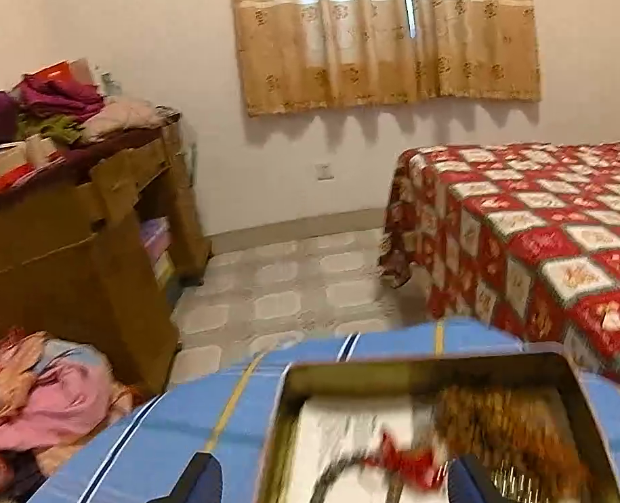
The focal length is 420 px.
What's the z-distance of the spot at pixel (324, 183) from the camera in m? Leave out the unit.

2.16

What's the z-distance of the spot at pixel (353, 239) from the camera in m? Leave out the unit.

2.12

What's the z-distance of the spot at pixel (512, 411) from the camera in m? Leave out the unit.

0.23

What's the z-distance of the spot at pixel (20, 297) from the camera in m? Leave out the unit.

0.98

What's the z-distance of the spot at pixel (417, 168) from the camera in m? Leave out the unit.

1.10

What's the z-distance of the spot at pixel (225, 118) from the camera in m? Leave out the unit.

1.98

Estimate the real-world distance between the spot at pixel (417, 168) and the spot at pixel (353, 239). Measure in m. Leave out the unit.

1.04

